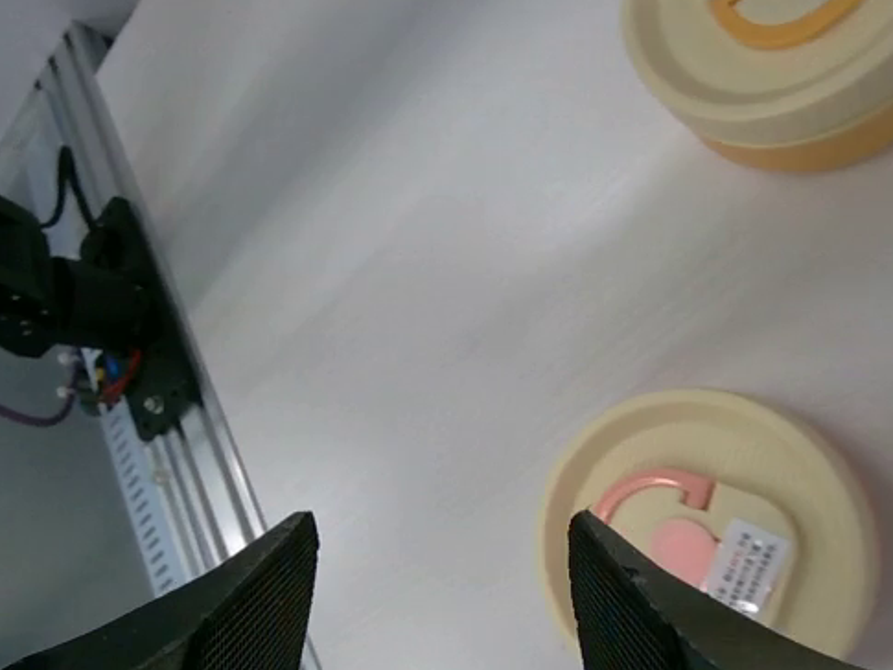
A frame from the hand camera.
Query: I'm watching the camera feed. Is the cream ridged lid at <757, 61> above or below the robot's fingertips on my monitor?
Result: above
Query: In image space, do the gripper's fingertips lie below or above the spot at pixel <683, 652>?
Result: above
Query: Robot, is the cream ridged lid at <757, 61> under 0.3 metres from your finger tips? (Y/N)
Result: Y
